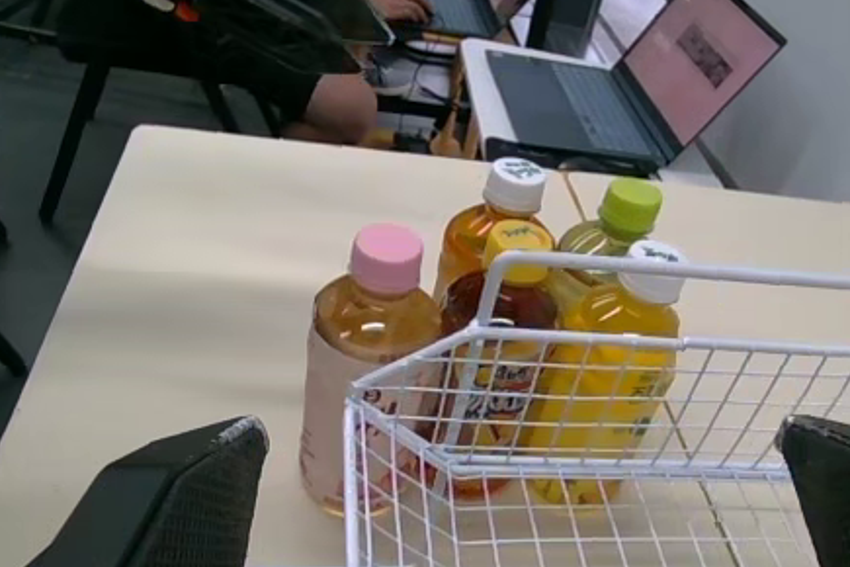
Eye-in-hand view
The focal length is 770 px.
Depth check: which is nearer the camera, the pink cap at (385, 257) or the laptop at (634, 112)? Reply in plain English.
Going with the pink cap.

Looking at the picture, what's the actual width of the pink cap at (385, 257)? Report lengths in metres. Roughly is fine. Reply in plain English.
0.03 m wide.

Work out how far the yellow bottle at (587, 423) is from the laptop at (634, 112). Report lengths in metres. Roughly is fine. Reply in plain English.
It's about 1.04 m.

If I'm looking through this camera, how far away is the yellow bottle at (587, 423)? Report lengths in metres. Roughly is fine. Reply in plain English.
Depth: 0.37 m.

